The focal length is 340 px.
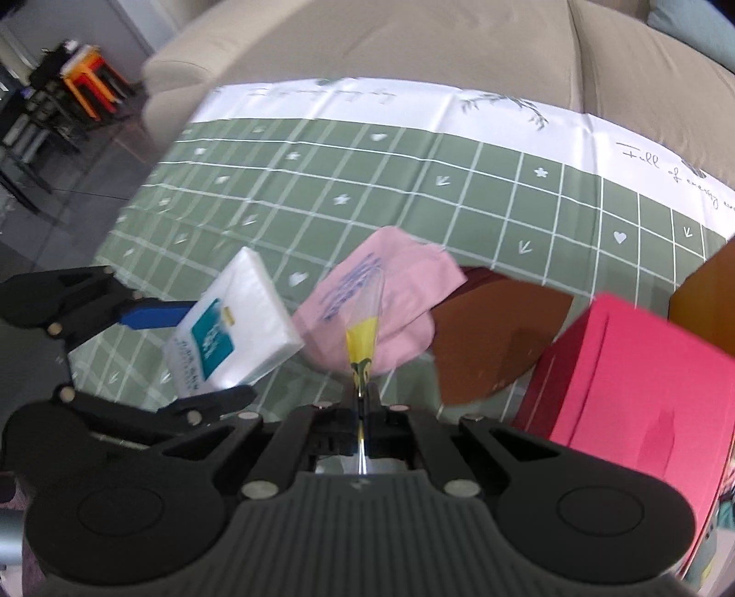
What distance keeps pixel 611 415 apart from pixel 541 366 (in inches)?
4.11

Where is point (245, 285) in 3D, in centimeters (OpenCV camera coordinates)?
(-5.9, -1.2, 16.9)

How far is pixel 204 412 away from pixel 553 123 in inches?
17.10

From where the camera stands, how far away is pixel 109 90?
1.61 m

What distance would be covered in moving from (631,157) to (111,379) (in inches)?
26.33

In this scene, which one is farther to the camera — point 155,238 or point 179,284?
point 155,238

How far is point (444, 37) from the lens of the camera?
41.8cm

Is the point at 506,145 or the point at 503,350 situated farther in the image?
the point at 506,145

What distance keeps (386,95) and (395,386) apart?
1.189 feet

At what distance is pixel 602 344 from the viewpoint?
0.13m

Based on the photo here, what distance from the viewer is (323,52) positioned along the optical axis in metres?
0.48

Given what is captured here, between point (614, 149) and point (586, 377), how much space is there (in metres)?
0.33

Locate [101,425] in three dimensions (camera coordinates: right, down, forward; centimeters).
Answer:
(-10.5, 4.7, 10.4)

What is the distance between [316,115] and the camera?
40.3 cm

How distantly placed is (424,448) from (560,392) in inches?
3.97

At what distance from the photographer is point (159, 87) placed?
63.8 centimetres

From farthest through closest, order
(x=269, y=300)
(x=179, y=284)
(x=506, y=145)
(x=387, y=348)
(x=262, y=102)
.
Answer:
(x=262, y=102), (x=179, y=284), (x=506, y=145), (x=387, y=348), (x=269, y=300)

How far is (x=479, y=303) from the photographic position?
25.9cm

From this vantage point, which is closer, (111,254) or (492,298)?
(492,298)

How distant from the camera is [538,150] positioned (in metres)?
0.31

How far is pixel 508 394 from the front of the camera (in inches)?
9.26

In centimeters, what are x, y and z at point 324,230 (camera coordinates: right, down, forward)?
(-3.6, -7.7, 32.8)

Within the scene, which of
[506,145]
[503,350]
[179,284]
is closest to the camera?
[503,350]
